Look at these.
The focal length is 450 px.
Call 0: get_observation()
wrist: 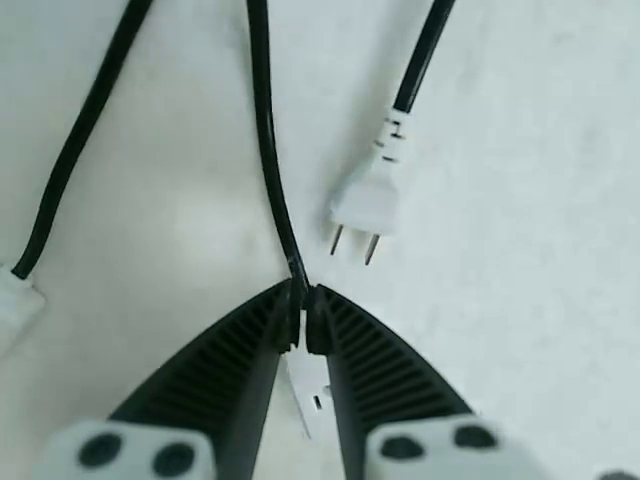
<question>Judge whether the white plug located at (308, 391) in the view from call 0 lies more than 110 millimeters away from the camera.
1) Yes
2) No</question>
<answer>1</answer>
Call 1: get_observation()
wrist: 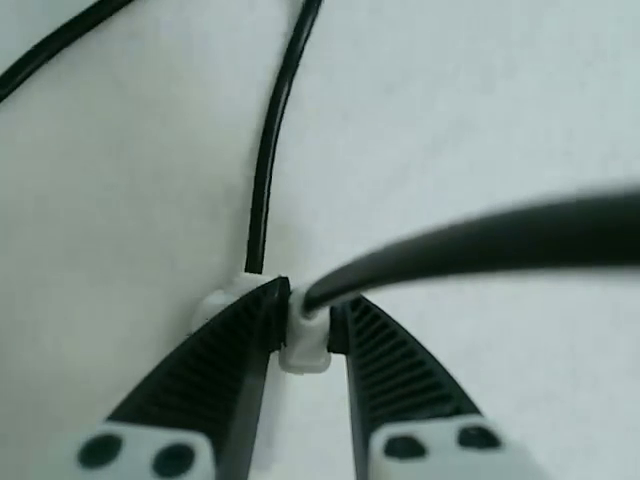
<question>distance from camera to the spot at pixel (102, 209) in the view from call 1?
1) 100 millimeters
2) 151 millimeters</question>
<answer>2</answer>
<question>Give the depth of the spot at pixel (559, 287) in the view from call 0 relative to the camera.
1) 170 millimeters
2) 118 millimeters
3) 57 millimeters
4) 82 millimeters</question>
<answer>1</answer>
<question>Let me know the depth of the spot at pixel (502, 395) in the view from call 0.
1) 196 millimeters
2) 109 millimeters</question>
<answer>1</answer>
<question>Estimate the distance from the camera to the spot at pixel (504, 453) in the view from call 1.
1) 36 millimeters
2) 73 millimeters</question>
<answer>2</answer>
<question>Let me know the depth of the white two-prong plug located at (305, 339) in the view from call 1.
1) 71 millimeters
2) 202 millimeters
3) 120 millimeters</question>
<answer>3</answer>
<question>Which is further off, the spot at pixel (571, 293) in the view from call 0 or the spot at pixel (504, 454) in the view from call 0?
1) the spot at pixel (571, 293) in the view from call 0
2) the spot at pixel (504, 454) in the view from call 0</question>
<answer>1</answer>
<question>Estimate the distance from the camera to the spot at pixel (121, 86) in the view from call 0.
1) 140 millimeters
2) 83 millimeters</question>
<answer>1</answer>
